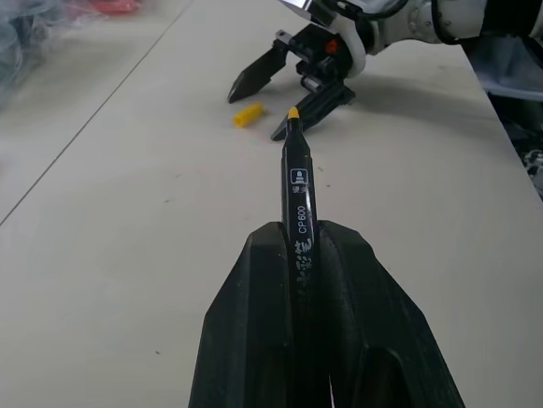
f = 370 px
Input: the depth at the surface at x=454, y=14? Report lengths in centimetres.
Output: The distance from the camera to the surface at x=454, y=14 is 31.7 cm.
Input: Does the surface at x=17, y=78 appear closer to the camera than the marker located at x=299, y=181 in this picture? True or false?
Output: false
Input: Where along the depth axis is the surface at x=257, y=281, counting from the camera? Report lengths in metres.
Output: The surface at x=257, y=281 appears at a camera distance of 0.068 m.
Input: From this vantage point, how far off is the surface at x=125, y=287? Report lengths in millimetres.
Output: The surface at x=125, y=287 lies at roughly 217 mm from the camera.
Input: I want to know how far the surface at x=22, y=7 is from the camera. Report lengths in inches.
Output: The z-distance from the camera to the surface at x=22, y=7 is 14.4 in.
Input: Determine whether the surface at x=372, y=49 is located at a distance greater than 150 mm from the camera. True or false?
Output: true
